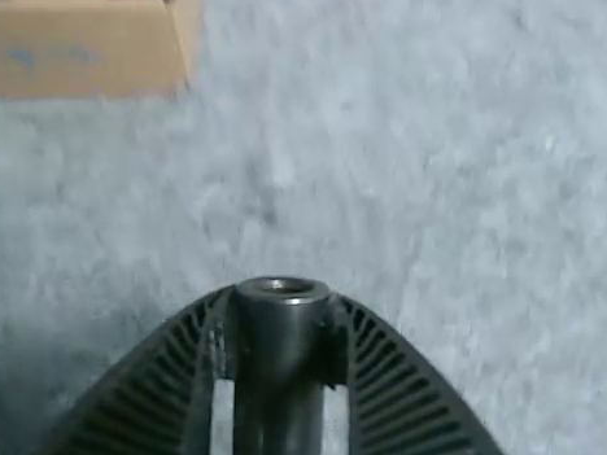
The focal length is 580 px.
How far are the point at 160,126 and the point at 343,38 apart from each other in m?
0.095

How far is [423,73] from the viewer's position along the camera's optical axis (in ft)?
0.848

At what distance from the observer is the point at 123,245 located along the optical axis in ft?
0.715

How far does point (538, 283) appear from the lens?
0.210 metres

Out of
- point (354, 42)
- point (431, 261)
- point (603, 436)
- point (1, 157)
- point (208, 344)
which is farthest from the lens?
point (354, 42)

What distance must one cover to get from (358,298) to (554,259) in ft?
0.242

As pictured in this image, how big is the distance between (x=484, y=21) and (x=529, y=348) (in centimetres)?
15.8

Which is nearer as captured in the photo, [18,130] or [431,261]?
[431,261]

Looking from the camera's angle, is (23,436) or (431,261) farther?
(431,261)

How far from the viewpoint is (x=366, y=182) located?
23.1cm

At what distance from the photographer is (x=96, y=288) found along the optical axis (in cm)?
21.0

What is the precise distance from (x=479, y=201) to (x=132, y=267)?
0.133 m

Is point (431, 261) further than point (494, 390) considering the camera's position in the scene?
Yes

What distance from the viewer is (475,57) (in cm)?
26.3

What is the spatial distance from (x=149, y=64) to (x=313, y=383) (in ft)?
0.534

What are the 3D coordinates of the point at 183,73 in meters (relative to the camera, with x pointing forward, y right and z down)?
(0.235, -0.049, -0.063)

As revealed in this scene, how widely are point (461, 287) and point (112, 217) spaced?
13.2cm

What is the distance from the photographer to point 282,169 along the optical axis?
0.234 meters

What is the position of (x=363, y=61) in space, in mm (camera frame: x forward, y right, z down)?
(262, 27, -76)

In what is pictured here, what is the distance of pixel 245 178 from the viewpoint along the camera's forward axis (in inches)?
9.13

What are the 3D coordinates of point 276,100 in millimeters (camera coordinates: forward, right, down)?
(251, -12, -55)

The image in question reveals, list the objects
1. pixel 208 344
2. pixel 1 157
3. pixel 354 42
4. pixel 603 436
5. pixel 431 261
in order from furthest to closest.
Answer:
pixel 354 42
pixel 1 157
pixel 431 261
pixel 603 436
pixel 208 344

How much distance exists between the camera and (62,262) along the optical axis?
215 mm
